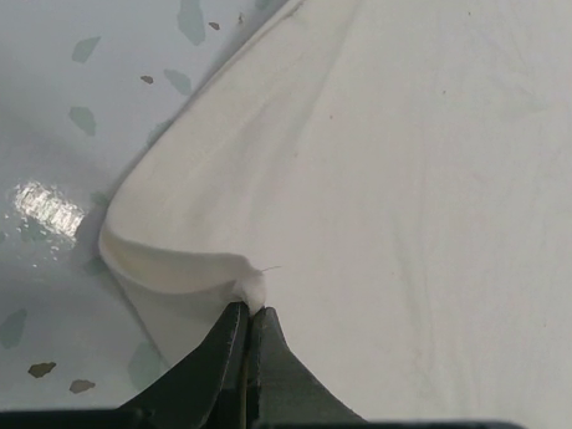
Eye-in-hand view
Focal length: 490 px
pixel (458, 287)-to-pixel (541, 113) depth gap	7.6 centimetres
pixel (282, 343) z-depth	10.8 centimetres
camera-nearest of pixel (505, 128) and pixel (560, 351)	Pixel (505, 128)
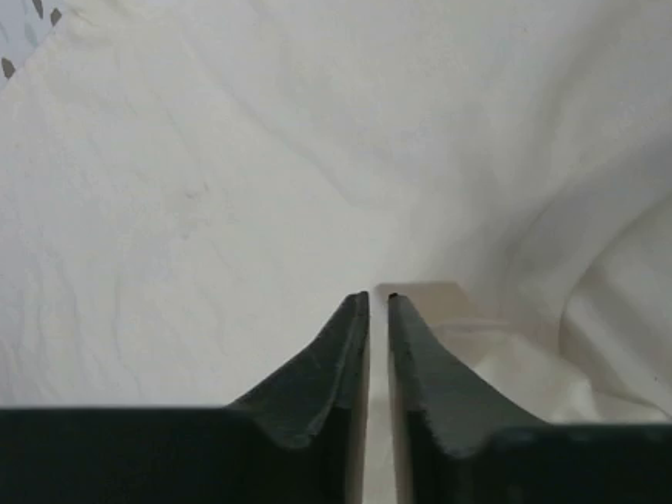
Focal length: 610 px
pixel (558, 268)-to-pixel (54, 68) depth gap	14.3 centimetres
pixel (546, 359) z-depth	19.6 centimetres
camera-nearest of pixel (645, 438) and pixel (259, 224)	Pixel (645, 438)
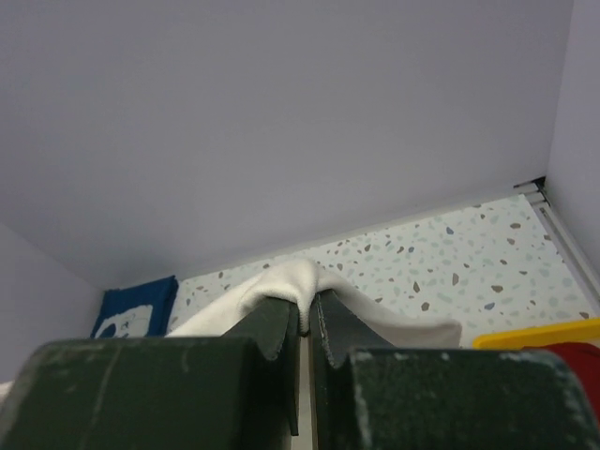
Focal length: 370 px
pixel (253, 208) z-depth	82.9 centimetres
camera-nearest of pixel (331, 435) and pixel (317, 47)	Pixel (331, 435)
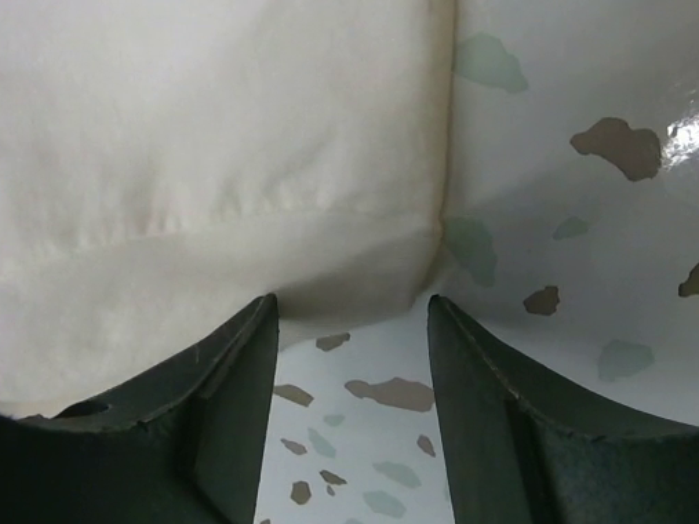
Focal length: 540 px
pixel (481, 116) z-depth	12.8 centimetres
